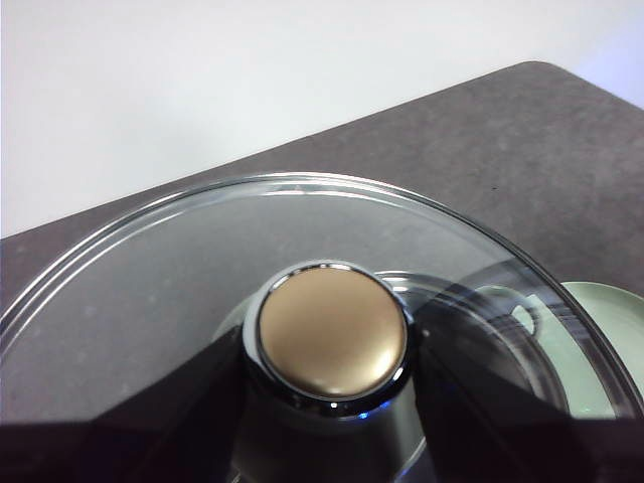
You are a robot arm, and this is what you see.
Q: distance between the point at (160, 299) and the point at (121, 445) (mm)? 133
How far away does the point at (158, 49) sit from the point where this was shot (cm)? 64.2
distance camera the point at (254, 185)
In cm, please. 20.5
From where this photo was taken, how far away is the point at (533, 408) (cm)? 8.3
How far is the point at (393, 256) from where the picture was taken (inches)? 7.8
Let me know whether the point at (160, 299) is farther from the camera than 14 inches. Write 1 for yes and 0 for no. 0
